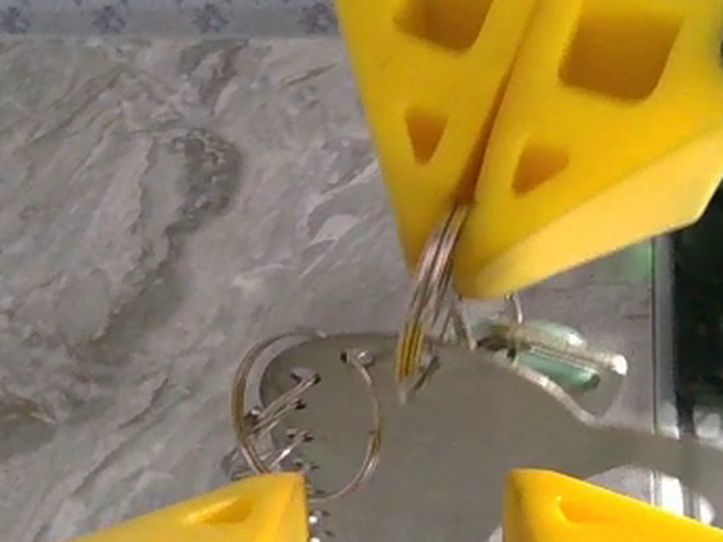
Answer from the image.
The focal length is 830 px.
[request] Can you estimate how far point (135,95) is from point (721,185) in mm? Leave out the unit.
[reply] 489
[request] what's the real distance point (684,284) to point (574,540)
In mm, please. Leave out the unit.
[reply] 420
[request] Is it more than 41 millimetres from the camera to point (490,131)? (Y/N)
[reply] Y
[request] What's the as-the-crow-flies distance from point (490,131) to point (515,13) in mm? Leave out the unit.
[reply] 13
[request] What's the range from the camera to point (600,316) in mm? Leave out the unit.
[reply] 468
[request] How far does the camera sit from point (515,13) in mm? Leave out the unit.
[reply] 85
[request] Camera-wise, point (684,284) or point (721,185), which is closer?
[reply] point (721,185)
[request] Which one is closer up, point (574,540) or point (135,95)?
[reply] point (574,540)
